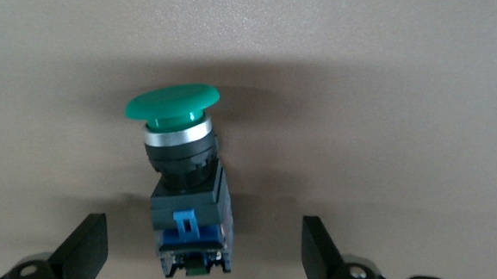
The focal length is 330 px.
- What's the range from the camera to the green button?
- 128 mm
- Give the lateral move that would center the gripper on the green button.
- 12 mm left
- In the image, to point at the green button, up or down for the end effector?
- up
